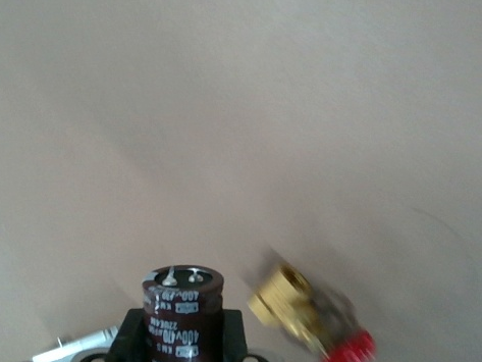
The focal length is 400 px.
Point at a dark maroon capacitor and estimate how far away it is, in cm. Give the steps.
Pixel: (182, 299)
Edge pixels: (146, 338), (221, 338)
Size in the image = 221 - 146 = 75 px
Physical size ~ 2.6 cm
Distance = focal length * physical size / size in the image = 400 * 2.6 / 75 = 13.9 cm
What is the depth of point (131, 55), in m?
0.279
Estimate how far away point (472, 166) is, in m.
0.217
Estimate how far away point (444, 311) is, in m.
0.235
